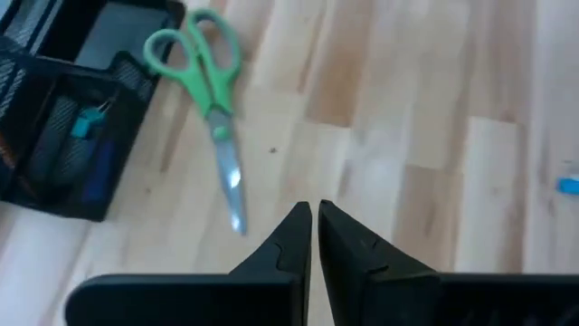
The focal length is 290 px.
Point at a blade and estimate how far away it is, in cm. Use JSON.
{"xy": [218, 118], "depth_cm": 24.2}
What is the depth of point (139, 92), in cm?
24.5
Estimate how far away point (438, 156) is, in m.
0.221
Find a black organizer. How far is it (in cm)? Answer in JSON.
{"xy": [73, 71], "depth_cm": 21.9}
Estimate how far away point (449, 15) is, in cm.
25.2
